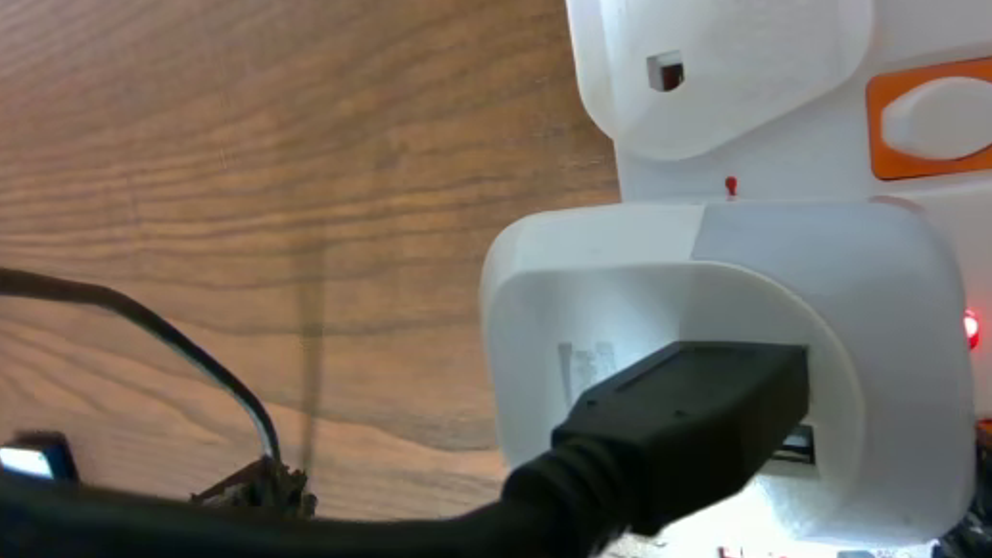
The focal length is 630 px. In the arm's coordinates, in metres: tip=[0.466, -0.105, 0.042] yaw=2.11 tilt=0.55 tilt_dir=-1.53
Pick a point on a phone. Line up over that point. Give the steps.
Phone: at (39, 457)
Where the gripper would land: (696, 381)
Error right in the image ≈ -0.350 m
Error up in the image ≈ -0.105 m
Image right, in the arm's axes = (cos(yaw), sin(yaw)) = (cos(2.11), sin(2.11)) = (-0.513, 0.858)
Image up, in the arm's axes = (-sin(yaw), cos(yaw)) = (-0.858, -0.513)
Move = error right × image right + error up × image up = -0.350 × (-0.513, 0.858) + (-0.105) × (-0.858, -0.513) = (0.270, -0.246) m
New position = tip + move = (0.466, -0.105) + (0.270, -0.246) = (0.736, -0.351) m
Length of the move = √(0.270² + (-0.246)²) = 0.365 m
Lined up to begin with (within 0.02 m)? 0.365 ≥ 0.02, so no
